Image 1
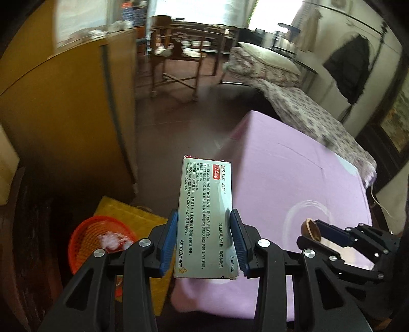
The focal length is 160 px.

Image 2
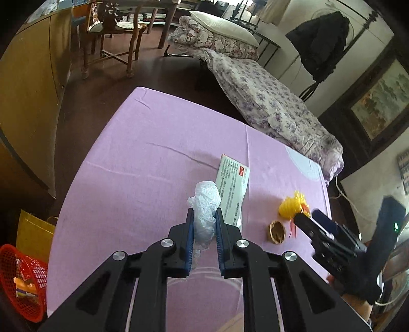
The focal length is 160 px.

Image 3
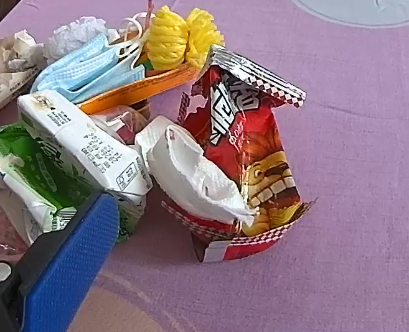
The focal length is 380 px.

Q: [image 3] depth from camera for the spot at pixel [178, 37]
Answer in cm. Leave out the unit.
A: 22.9
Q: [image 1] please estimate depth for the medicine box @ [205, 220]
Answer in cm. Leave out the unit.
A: 11.3
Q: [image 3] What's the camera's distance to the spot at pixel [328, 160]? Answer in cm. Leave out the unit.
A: 22.6
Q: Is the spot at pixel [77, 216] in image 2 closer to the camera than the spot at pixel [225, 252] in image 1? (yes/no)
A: no
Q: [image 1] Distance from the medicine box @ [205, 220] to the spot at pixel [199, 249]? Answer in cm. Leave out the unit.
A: 2.2
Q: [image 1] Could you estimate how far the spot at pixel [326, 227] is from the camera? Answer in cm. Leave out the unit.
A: 13.4
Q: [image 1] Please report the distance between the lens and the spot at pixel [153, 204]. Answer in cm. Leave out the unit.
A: 73.6
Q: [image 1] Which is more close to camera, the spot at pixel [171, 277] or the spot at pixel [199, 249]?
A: spot at pixel [199, 249]
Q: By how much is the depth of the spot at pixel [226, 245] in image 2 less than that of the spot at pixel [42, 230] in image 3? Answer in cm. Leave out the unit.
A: 8.8
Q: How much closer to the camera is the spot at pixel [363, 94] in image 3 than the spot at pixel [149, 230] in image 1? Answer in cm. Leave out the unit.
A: 25.3
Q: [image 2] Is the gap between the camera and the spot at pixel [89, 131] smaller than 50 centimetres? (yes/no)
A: no
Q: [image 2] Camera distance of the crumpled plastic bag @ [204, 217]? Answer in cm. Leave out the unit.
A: 11.6
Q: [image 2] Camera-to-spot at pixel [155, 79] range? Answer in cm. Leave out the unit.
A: 106.6
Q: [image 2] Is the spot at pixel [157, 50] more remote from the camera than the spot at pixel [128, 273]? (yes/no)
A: yes
